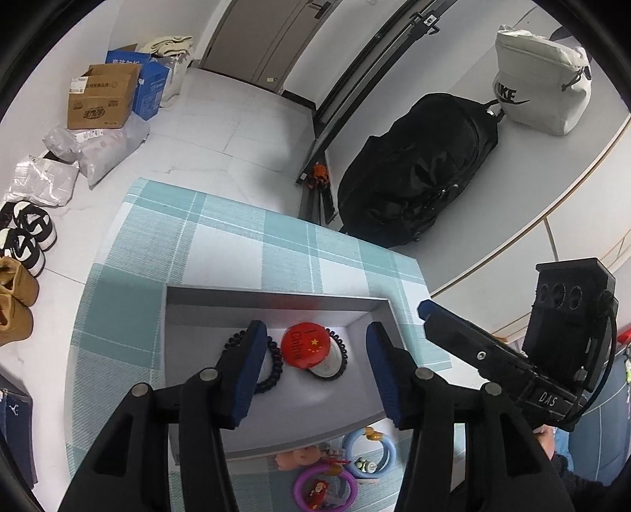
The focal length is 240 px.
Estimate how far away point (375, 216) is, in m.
0.536
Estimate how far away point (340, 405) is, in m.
0.192
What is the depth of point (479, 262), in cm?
42.3
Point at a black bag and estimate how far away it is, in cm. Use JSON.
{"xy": [406, 173], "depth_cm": 44.9}
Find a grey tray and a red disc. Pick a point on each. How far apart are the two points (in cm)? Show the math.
Grey tray: at (305, 411), depth ~ 17.5 cm
Red disc: at (305, 344), depth ~ 19.3 cm
Gap in the image plane ~ 5.5 cm
Depth gap = 19.3 - 17.5 = 1.8 cm
Distance = sqrt(gap in the image plane**2 + depth gap**2) = sqrt(5.5**2 + 1.8**2) = 5.8 cm
